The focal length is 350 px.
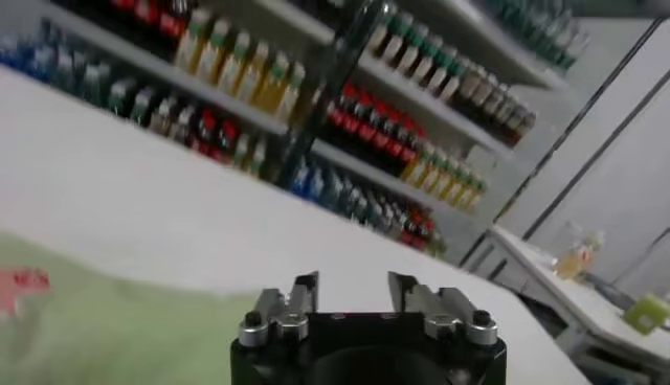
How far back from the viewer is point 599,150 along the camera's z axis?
2259 mm

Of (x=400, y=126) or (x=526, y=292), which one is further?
(x=526, y=292)

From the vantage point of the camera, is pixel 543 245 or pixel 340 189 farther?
pixel 543 245

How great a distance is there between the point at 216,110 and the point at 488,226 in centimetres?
124.4

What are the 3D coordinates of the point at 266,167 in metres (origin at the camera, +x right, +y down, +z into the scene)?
(-0.272, -0.119, 1.365)

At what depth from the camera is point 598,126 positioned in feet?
7.085

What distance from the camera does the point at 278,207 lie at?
0.559 metres

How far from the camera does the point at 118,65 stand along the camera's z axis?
1242mm

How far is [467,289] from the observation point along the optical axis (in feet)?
2.319

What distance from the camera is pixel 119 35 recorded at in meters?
1.063

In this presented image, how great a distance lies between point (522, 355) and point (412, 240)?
1.030 m

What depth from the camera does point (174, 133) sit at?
120.4 cm

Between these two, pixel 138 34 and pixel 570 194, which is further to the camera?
pixel 570 194

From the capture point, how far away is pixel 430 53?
1301 mm

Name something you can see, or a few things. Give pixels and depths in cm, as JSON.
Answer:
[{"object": "shirt", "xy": [95, 336], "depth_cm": 24.4}]

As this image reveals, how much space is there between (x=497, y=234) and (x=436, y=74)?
27.79 inches

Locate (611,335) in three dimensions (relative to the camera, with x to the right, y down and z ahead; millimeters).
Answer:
(843, 418, 1044)

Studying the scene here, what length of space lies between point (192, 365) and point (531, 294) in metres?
3.087
